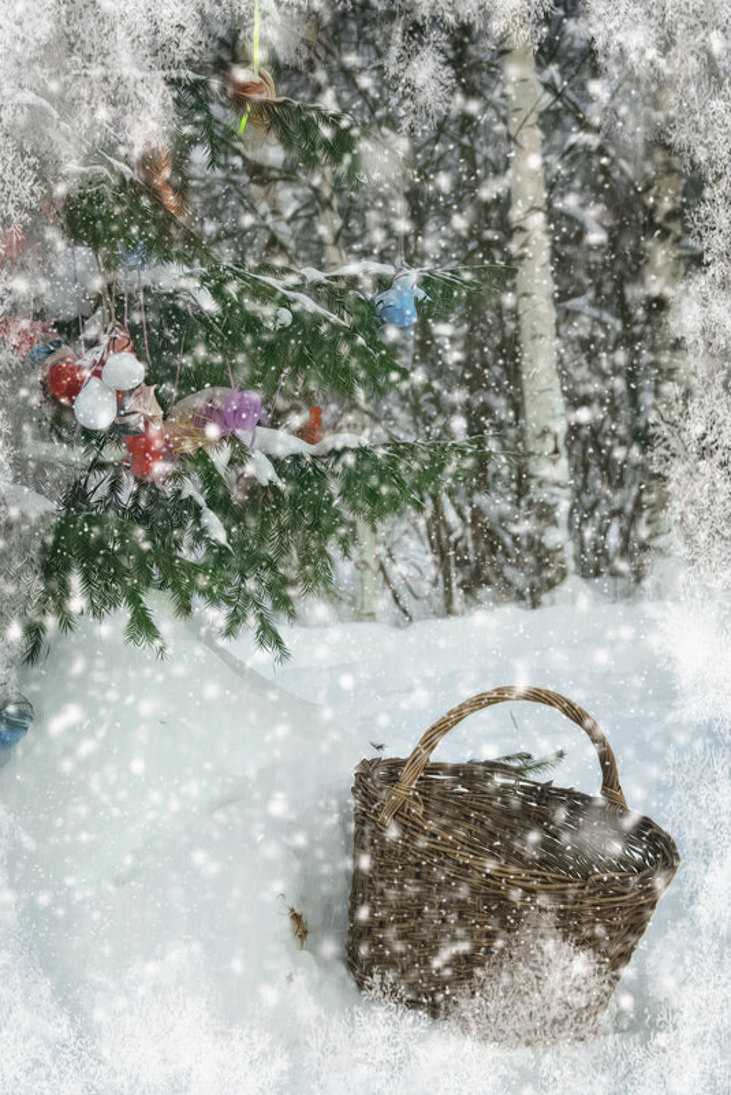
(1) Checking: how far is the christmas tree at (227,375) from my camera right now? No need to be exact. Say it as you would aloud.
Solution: seven feet
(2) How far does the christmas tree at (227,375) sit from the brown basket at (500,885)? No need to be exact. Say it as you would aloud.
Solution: three feet
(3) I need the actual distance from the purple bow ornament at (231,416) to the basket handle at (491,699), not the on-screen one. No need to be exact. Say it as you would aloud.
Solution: two feet
